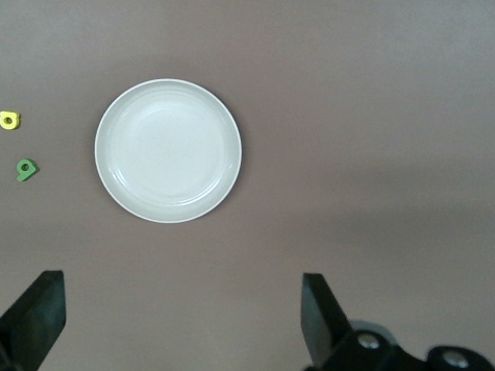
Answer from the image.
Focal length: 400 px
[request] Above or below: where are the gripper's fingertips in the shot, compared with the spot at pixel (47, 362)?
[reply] above
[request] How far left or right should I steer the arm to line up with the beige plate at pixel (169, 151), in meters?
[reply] left 0.048
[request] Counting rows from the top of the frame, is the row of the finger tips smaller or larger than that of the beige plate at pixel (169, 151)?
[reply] larger
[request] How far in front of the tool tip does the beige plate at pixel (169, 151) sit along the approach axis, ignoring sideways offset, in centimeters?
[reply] 40.4
